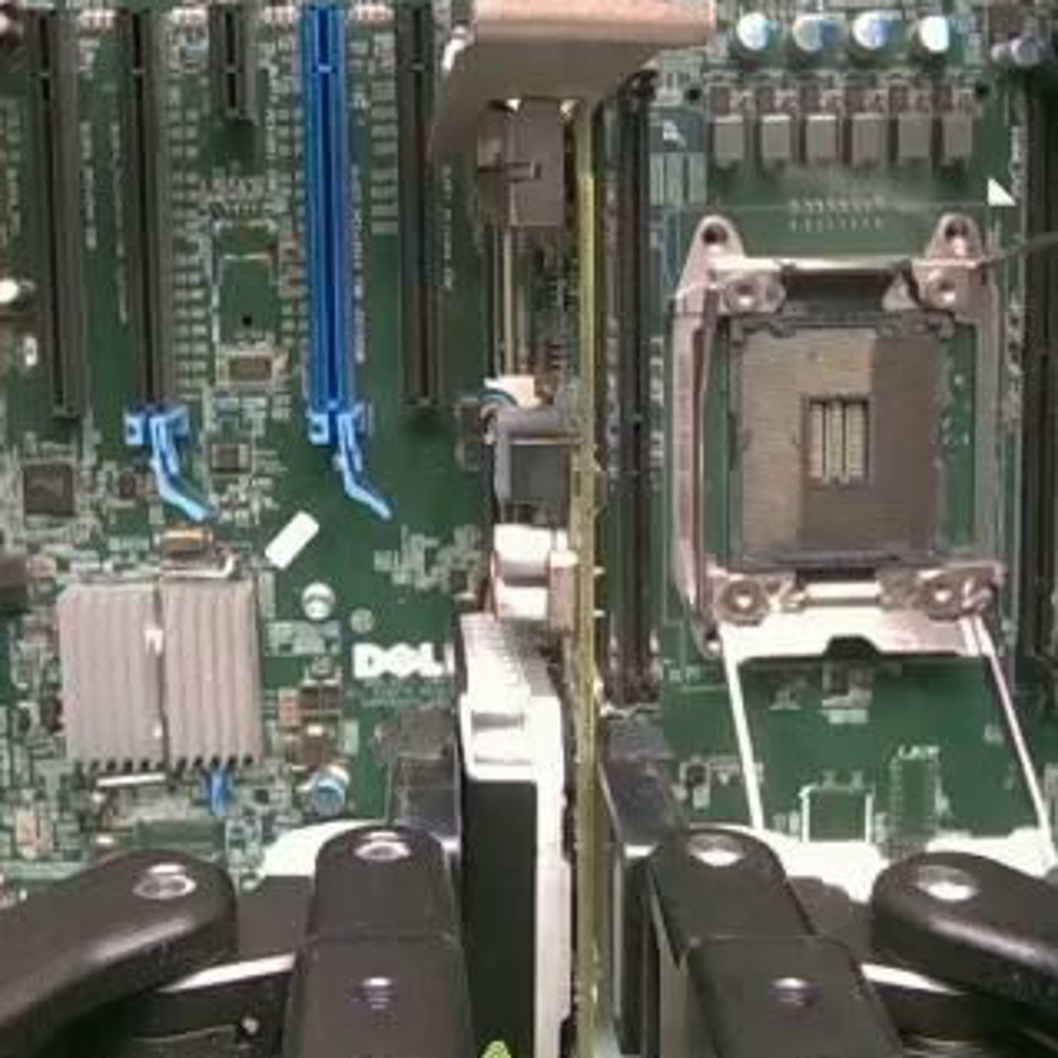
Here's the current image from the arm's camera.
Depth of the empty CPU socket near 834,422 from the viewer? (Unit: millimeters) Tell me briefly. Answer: From the lens, the empty CPU socket near 834,422 is about 302 mm away.
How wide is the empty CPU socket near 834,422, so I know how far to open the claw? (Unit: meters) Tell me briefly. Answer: The width across the empty CPU socket near 834,422 works out to 0.050 m.
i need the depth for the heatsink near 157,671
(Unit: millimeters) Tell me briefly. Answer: The estimated depth of the heatsink near 157,671 from the camera is 299 mm.
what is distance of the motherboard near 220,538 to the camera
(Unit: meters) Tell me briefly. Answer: The motherboard near 220,538 sits 0.302 m from the camera.
